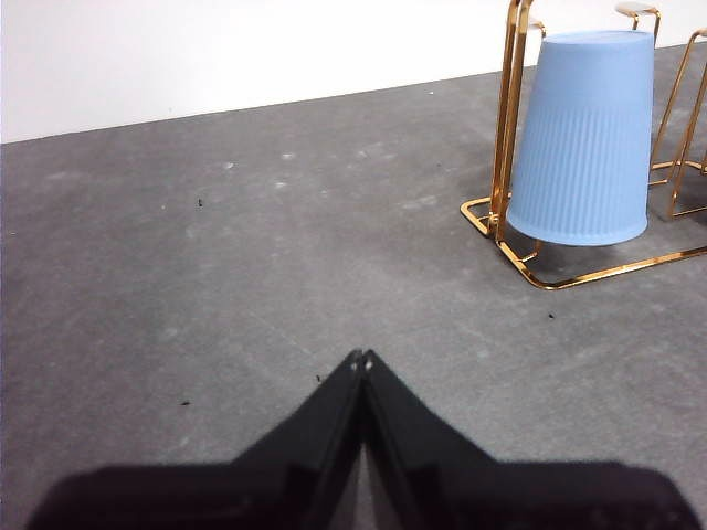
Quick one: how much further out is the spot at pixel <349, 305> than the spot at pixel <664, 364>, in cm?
5.8

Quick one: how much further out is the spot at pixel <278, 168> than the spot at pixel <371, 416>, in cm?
41.0

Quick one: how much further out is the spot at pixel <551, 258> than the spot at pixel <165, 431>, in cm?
9.9

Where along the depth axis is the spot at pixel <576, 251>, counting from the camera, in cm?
36.2

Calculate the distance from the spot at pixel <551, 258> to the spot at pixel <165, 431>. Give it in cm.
27.0

